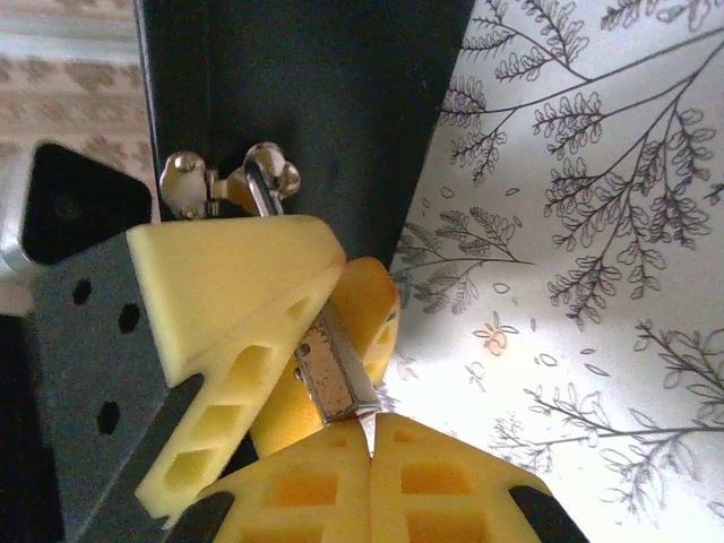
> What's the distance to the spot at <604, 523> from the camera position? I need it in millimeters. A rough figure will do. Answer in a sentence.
In this image, the depth of the spot at <604, 523> is roughly 104 mm.
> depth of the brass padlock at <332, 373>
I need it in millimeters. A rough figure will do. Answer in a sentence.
The camera sees the brass padlock at <332, 373> at a depth of 90 mm.
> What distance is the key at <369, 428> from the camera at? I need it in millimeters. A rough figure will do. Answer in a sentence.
The estimated depth of the key at <369, 428> from the camera is 84 mm.
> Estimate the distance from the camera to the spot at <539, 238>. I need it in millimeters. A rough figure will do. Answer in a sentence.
Seen from the camera, the spot at <539, 238> lies at a depth of 111 mm.
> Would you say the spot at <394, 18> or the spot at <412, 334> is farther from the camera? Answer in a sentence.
Checking the spot at <394, 18> against the spot at <412, 334>, the farther from the camera turns out to be the spot at <412, 334>.
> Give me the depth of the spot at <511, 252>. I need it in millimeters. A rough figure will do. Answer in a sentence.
Looking through the camera, the spot at <511, 252> is about 121 mm away.
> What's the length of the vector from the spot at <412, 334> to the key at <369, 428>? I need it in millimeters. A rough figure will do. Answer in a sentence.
The segment joining the spot at <412, 334> and the key at <369, 428> has a length of 95 mm.
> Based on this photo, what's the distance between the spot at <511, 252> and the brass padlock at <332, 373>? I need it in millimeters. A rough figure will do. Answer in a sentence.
The distance separating the spot at <511, 252> and the brass padlock at <332, 373> is roughly 62 mm.
